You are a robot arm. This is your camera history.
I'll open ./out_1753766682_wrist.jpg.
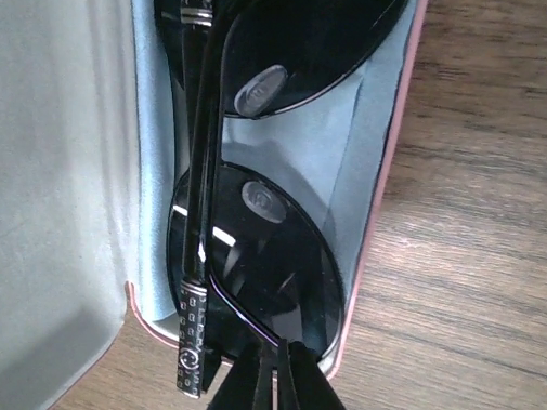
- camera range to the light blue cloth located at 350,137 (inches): 4.0
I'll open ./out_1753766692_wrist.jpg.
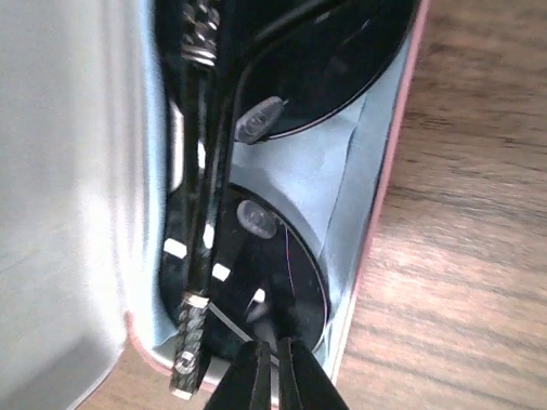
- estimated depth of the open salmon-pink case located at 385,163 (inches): 4.1
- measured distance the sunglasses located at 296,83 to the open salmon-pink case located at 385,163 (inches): 1.1
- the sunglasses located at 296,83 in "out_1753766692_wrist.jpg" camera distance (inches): 3.8
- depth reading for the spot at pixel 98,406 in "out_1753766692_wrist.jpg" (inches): 7.3
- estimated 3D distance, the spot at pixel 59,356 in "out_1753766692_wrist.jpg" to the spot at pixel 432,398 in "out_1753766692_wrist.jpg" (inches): 4.6
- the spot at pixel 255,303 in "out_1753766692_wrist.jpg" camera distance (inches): 4.7
